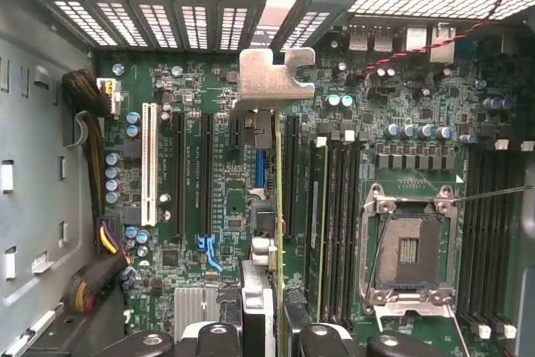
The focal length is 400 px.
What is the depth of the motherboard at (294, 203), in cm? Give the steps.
True span ≈ 31.5 cm
Endpoints: (106, 201), (517, 207)
Span in the image = √((517 − 106)² + (207 − 201)²) = 411 px
Distance from the camera = focal length × true span / span in the image = 400 × 31.5 / 411 = 30.7 cm
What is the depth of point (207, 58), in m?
0.284
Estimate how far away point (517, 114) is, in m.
0.302
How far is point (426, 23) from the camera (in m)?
0.261
